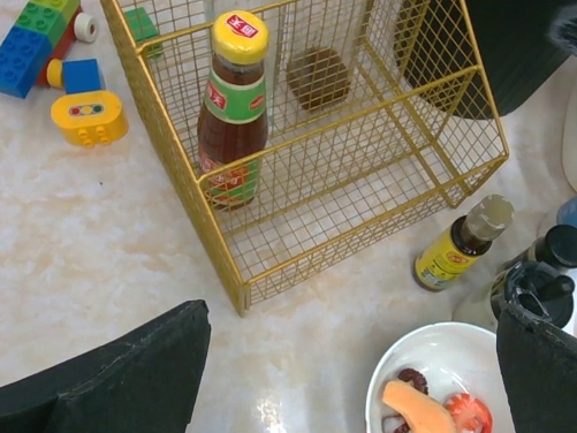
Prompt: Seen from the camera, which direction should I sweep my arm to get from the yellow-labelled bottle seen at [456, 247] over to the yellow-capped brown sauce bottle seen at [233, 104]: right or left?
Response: left

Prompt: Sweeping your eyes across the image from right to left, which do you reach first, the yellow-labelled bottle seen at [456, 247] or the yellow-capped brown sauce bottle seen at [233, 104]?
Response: the yellow-labelled bottle

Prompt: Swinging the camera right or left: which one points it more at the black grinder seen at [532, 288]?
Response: right

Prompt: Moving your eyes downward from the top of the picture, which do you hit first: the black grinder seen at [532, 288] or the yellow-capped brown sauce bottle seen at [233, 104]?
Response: the yellow-capped brown sauce bottle

